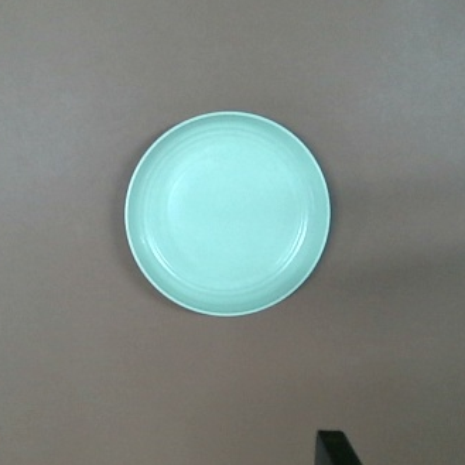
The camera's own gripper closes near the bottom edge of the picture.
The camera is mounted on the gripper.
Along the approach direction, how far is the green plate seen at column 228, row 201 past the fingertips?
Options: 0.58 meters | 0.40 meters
0.40 meters
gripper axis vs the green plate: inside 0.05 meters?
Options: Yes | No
No
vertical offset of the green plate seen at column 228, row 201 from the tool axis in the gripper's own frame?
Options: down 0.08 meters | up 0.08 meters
up 0.08 meters
